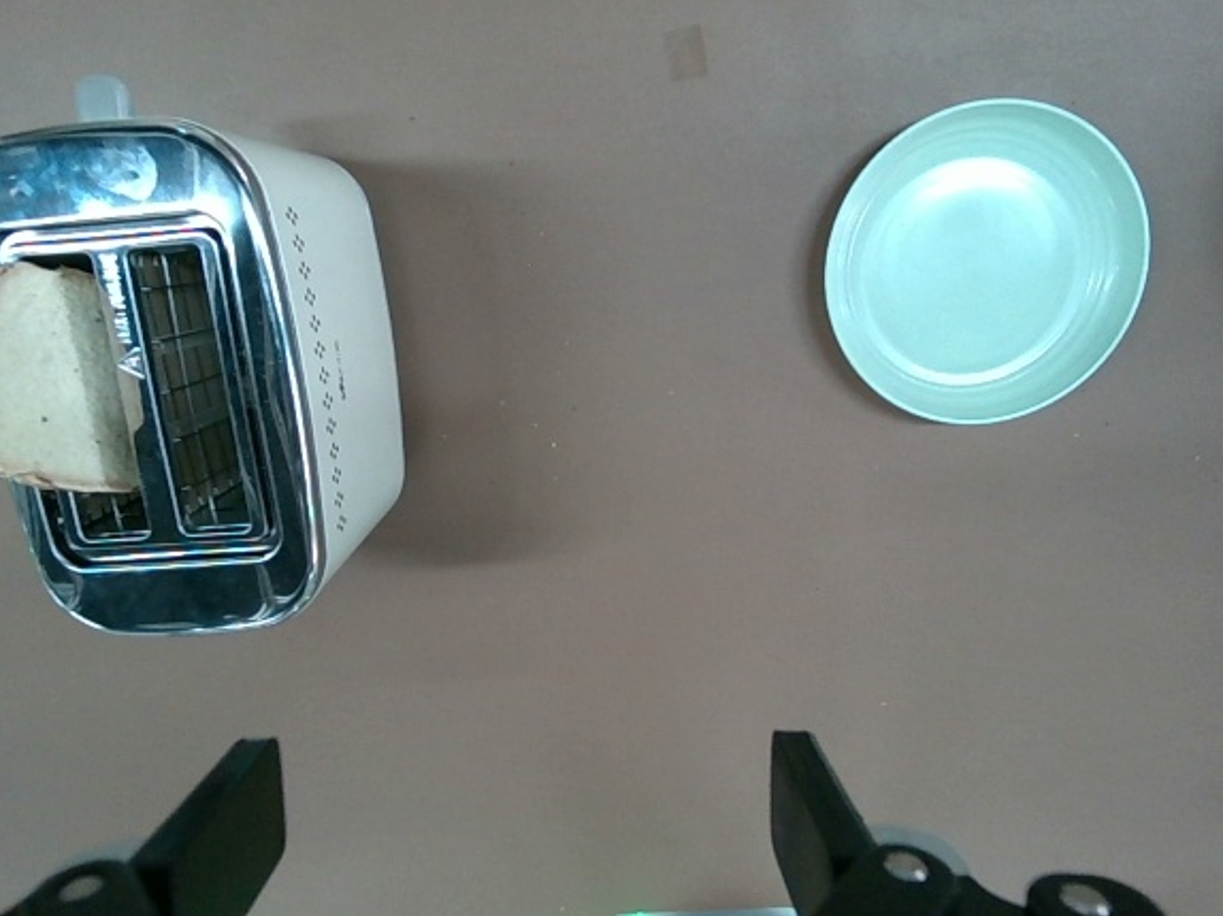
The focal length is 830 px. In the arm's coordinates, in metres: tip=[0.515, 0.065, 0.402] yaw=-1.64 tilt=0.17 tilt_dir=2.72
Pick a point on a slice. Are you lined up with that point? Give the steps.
Slice: pixel (30, 399)
Where the gripper would land: (604, 381)
Error right in the image: about -0.246 m
Error up in the image: about 0.034 m (as if seen from straight overhead; perspective puts the point's pixel below the landing spot)
Image right, in the arm's axes = (cos(yaw), sin(yaw)) = (cos(-1.64), sin(-1.64)) = (-0.069, -0.998)
Image up, in the arm's axes = (-sin(yaw), cos(yaw)) = (0.998, -0.069)
Move = error right * image right + error up * image up = -0.246 * (-0.069, -0.998) + 0.034 * (0.998, -0.069) = (0.051, 0.243) m
Target = tip + move = (0.515, 0.065) + (0.051, 0.243) = (0.566, 0.308) m
Distance to move = sqrt(0.051^2 + 0.243^2) = 0.248 m
Lined up (within 0.02 m)? 0.248 >= 0.02, so no
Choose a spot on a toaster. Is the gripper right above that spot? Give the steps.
Toaster: pixel (229, 250)
Where the gripper would land: (604, 381)
Error right in the image: about -0.161 m
Error up in the image: about 0.096 m
Image right, in the arm's axes = (cos(yaw), sin(yaw)) = (cos(-1.64), sin(-1.64)) = (-0.069, -0.998)
Image up, in the arm's axes = (-sin(yaw), cos(yaw)) = (0.998, -0.069)
Move = error right * image right + error up * image up = -0.161 * (-0.069, -0.998) + 0.096 * (0.998, -0.069) = (0.107, 0.154) m
Target = tip + move = (0.515, 0.065) + (0.107, 0.154) = (0.622, 0.219) m
Distance to move = sqrt(0.107^2 + 0.154^2) = 0.188 m
Lined up (within 0.02 m)? 0.188 >= 0.02, so no
